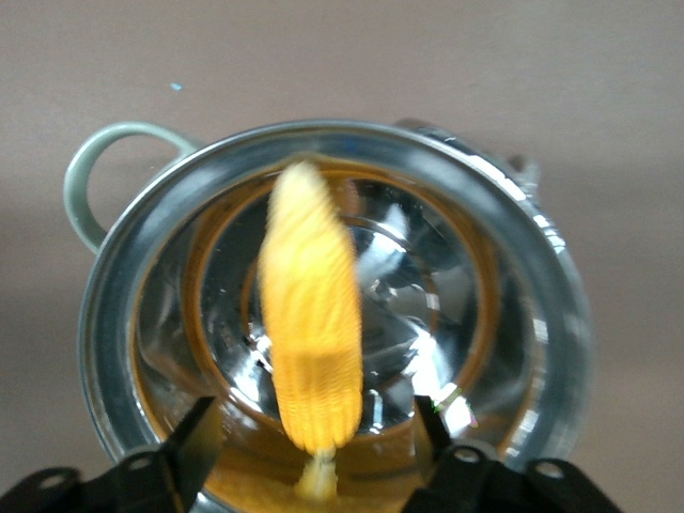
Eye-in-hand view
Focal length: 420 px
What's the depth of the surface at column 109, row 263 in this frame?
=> around 0.200 m
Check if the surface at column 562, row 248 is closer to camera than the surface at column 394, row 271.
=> yes
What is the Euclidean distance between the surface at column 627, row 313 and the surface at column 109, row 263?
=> around 0.355 m
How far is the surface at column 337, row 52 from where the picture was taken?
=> around 0.281 m
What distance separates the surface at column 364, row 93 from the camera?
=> around 0.286 m
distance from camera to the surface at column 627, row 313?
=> around 0.316 m
